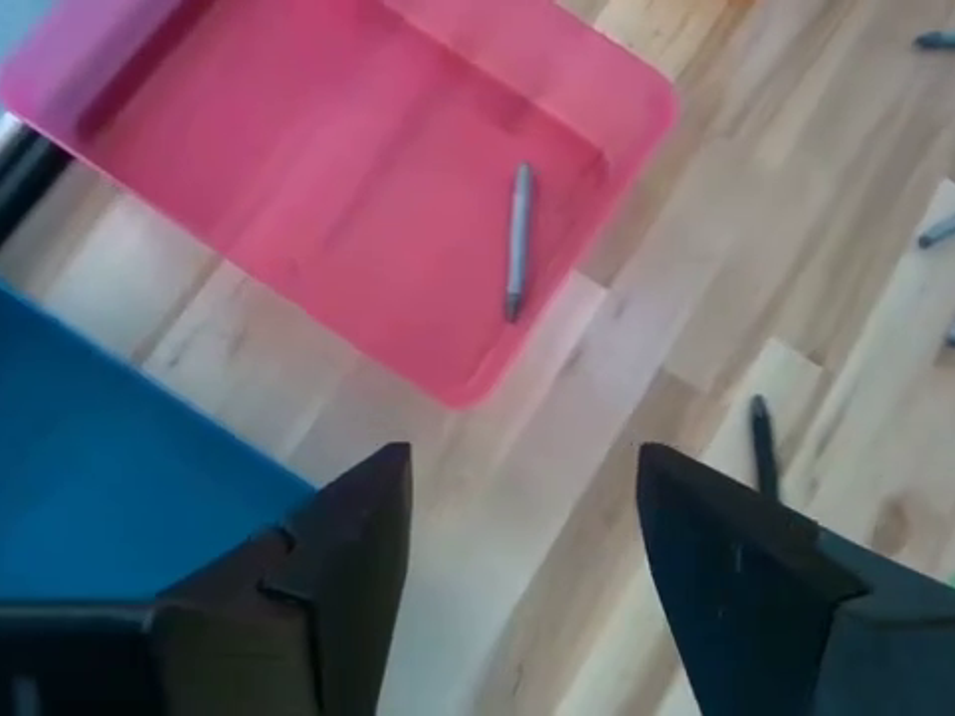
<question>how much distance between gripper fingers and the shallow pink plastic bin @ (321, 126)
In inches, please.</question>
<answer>Approximately 11.8 in.</answer>
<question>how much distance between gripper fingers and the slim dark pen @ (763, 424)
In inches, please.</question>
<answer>Approximately 10.8 in.</answer>
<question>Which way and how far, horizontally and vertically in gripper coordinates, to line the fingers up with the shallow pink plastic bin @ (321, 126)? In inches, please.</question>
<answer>Left: 3.8 in and up: 2.3 in.</answer>
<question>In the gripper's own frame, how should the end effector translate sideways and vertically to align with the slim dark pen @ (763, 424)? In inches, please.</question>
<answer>Right: 5.6 in and down: 3.6 in.</answer>
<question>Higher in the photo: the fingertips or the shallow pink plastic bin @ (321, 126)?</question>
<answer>The shallow pink plastic bin @ (321, 126).</answer>
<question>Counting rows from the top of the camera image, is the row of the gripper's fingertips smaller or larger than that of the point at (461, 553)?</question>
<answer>Smaller.</answer>
